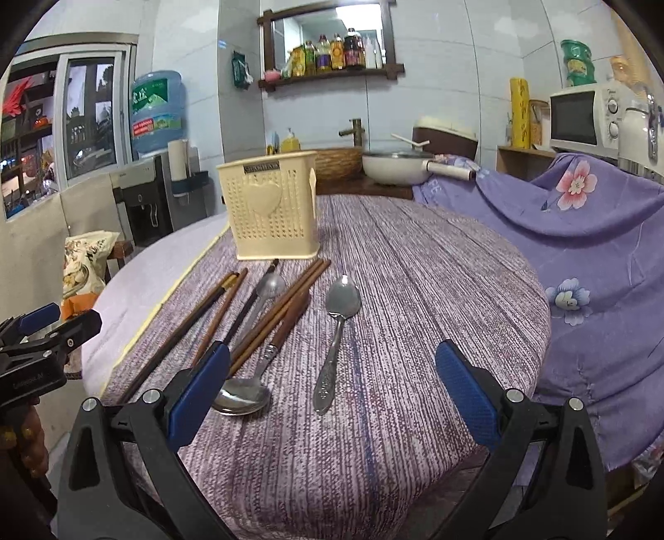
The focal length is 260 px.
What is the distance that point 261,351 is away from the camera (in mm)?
217

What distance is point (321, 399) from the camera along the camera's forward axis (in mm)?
167

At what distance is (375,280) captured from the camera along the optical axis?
312mm

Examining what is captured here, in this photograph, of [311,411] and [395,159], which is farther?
[395,159]

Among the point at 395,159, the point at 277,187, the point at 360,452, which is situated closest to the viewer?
the point at 360,452

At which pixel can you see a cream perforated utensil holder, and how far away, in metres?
[274,210], 0.351 metres

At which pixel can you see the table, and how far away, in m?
(435, 291), 0.280 m

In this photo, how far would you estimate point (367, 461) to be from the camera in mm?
121

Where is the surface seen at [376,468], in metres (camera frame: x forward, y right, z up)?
(0.116, 0.027, -0.119)

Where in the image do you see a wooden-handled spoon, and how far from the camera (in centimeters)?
[245, 394], 15.3 centimeters

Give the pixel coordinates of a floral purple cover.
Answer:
(601, 249)

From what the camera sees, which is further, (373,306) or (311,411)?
(373,306)

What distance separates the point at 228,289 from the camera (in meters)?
0.319

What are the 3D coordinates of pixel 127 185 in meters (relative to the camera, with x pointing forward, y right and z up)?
(0.846, -0.938, 0.376)

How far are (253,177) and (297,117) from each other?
44.33 inches

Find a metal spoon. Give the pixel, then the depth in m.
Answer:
[338, 336], 0.229 m

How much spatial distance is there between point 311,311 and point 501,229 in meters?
0.641

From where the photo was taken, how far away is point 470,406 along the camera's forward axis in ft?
0.234

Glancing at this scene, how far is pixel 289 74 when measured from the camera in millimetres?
1023

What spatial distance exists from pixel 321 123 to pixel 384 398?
1351 mm

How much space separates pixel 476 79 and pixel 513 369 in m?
1.396

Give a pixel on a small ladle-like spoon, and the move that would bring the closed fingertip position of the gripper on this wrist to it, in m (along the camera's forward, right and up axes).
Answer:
(267, 289), offset (0.164, -0.076, 0.012)

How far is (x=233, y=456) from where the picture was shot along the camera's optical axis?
123 millimetres
